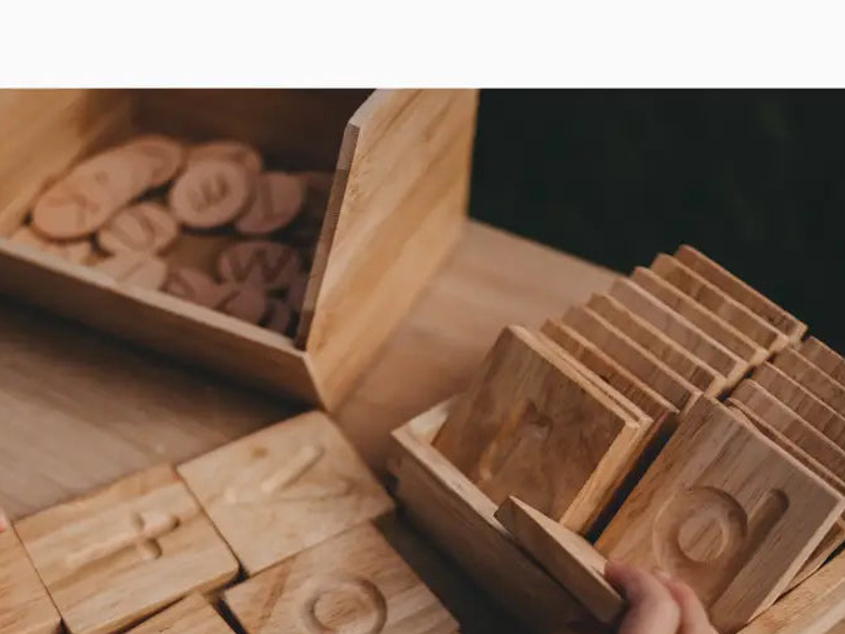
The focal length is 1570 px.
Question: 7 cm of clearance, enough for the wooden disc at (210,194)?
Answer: yes

